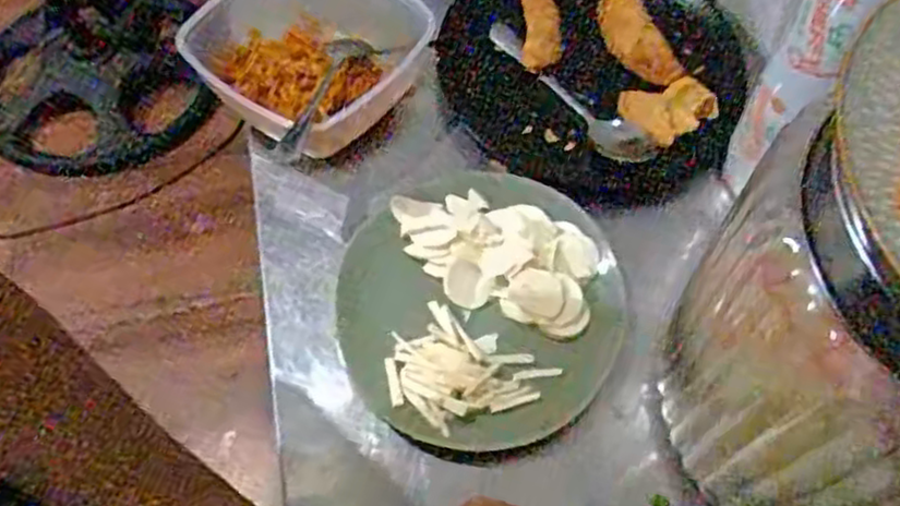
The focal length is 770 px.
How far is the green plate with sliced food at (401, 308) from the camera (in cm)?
55.4
